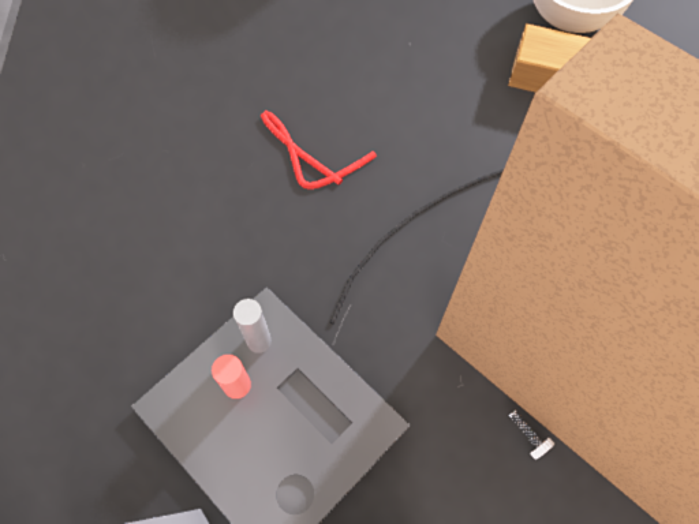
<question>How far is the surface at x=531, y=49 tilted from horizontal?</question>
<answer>0°.</answer>
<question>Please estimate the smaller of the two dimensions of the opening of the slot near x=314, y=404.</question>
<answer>2 cm.</answer>
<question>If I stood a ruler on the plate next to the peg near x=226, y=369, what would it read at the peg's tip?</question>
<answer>4 cm.</answer>
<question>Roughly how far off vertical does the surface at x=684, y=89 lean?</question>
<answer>90°.</answer>
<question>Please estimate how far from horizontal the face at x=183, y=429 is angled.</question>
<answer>0°.</answer>
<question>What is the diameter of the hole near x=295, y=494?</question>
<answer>2 cm.</answer>
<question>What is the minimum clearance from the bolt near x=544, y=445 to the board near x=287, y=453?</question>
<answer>6 cm.</answer>
